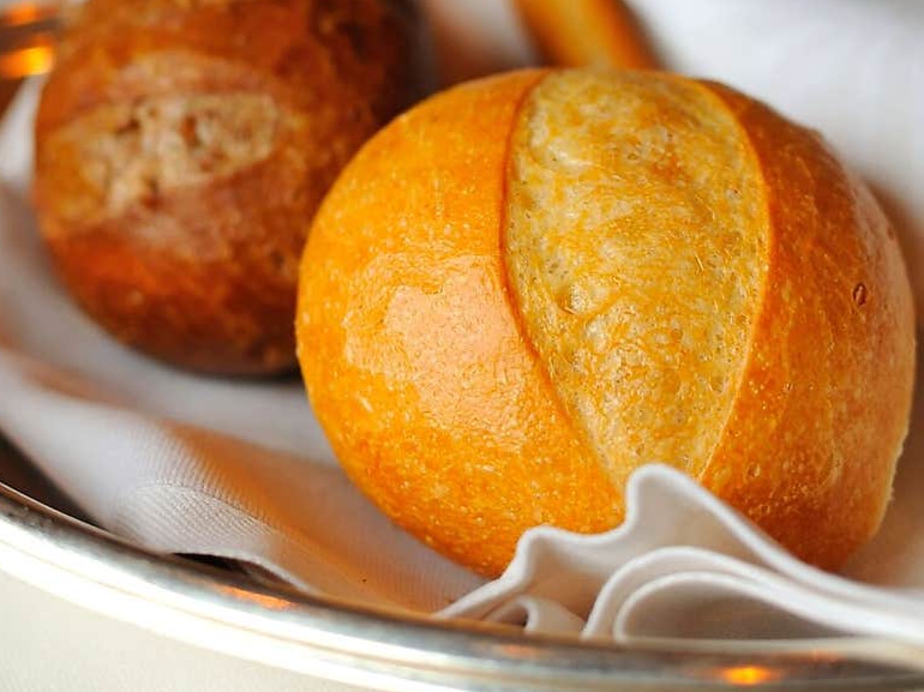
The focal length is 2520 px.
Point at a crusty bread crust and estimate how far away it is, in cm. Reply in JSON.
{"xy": [439, 337], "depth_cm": 35.7}
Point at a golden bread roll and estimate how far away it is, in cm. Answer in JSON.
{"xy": [216, 124], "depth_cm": 40.1}
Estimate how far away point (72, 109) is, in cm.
41.0
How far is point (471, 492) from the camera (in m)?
0.357
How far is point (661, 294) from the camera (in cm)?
35.5
